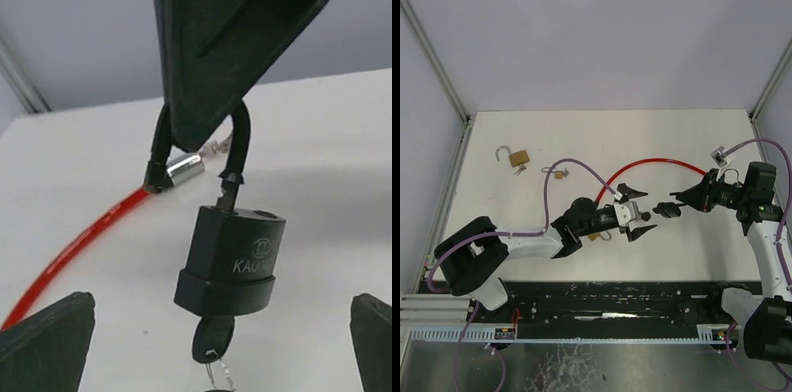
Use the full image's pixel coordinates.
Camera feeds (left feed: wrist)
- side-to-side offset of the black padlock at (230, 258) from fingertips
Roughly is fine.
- right 3 millimeters
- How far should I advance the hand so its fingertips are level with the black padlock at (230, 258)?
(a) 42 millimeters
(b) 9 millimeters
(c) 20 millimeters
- a
